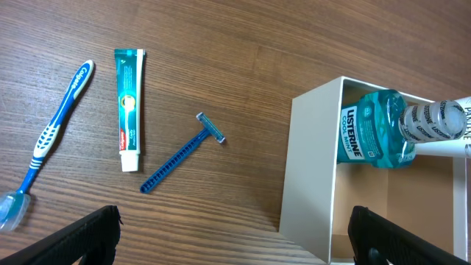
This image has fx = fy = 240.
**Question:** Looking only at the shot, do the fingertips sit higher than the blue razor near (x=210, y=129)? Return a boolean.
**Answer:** false

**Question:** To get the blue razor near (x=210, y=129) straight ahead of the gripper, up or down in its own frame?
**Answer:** down

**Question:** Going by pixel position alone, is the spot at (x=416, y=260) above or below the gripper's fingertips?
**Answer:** below

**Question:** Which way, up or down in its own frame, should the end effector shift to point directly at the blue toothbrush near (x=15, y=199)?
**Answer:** down

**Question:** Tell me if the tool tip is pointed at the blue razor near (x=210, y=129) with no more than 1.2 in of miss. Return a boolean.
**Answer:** false

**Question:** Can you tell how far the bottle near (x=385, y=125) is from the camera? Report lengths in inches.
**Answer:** 8.6 in

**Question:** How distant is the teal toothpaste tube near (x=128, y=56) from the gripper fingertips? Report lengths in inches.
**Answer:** 9.9 in

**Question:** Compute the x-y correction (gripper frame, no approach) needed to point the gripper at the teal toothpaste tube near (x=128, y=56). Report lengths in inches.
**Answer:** 4.9 in left, 1.2 in up

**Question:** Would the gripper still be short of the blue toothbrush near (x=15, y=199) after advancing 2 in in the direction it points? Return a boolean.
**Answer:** true

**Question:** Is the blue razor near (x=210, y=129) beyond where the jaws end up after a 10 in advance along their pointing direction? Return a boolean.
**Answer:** false

